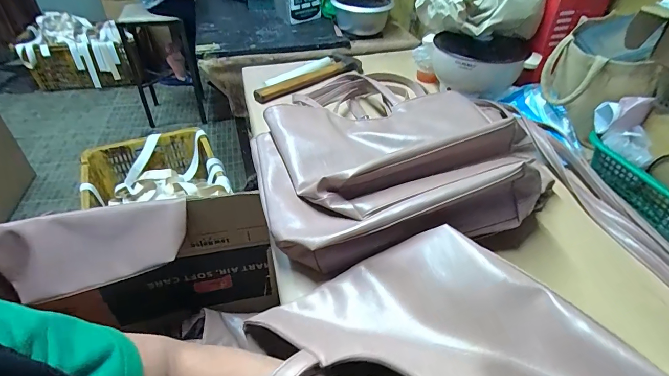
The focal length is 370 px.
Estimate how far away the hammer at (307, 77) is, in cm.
93.5
